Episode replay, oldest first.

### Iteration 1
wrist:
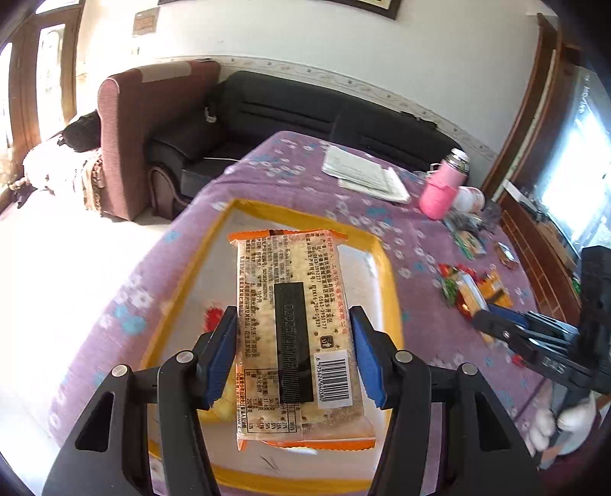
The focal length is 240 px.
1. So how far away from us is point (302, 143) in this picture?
62.4 cm
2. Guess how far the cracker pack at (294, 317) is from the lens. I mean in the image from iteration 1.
10.7 cm
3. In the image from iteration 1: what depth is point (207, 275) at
25.3 cm

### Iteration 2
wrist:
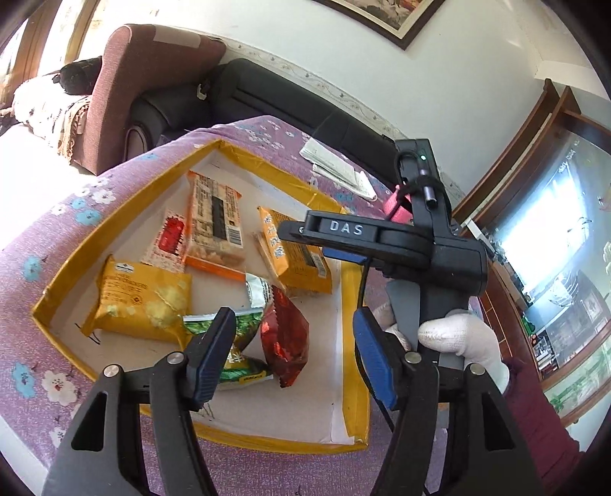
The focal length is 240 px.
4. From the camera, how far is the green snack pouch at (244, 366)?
12.9 cm
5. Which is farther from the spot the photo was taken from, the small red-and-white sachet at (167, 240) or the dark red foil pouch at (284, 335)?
The small red-and-white sachet
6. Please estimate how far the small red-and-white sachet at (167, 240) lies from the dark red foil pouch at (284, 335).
12.9 cm
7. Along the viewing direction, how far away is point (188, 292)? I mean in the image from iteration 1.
22.1 cm
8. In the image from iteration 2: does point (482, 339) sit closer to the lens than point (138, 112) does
Yep
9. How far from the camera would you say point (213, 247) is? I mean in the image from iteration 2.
18.9 cm
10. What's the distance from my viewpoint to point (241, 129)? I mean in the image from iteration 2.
45.4 cm
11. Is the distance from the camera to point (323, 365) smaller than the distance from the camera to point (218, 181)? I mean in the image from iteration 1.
Yep
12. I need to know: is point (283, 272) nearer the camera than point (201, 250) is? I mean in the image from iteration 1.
Yep
